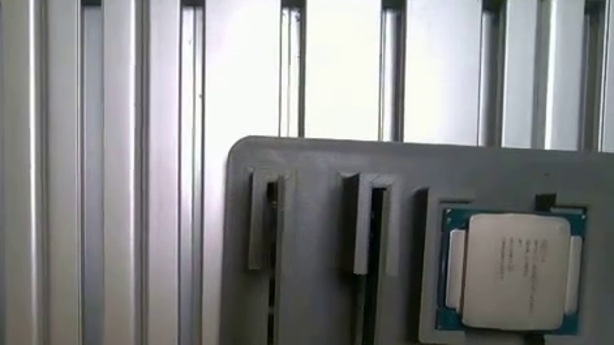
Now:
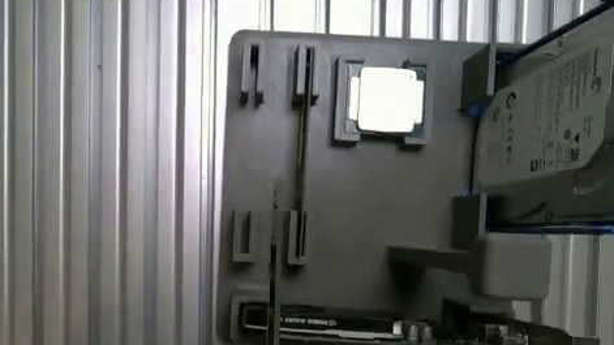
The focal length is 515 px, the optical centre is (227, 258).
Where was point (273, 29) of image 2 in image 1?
[304, 127]
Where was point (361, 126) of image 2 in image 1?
[467, 320]
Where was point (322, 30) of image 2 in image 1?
[391, 130]
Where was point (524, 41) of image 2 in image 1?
out of view
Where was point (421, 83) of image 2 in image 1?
[577, 240]
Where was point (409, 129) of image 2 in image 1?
[556, 325]
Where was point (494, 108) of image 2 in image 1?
out of view
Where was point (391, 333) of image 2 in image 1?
out of view
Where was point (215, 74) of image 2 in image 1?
[202, 211]
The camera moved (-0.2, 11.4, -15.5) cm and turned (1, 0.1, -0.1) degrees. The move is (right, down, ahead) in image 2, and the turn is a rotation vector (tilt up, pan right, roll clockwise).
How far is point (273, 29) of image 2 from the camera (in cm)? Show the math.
In image 1: (304, 127)
Lens distortion: small
Corrected for the turn = (304, 127) rotated by (-1, -0.1, 0.1) degrees = (303, 137)
Disparity in y = 137 - 29 = 108 px
Pixels from centre = 137 - 258 = -121 px
Depth = (focal length * move down - pixels from centre * move ahead) / disparity = (515 * 11.4 - (-121) * (-15.5)) / 108 = (5871 - 1875.5) / 108 = 3995.5 / 108 = 37.0 cm
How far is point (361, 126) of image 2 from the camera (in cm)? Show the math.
In image 1: (467, 320)
Lens distortion: small
Corrected for the turn = (467, 320) rotated by (-1, -0.1, 0.1) degrees = (466, 330)
Disparity in y = 330 - 126 = 204 px
Pixels from centre = 330 - 258 = 72 px
Depth = (focal length * move down - pixels from centre * move ahead) / disparity = (515 * 11.4 - 72 * (-15.5)) / 204 = (5871 - (-1116)) / 204 = 6987 / 204 = 34.2 cm
